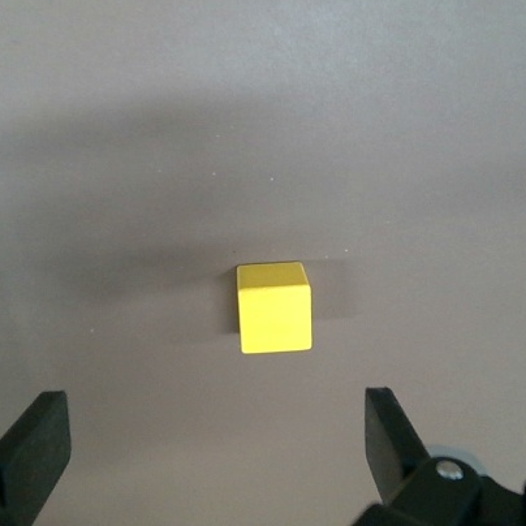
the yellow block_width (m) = 0.051
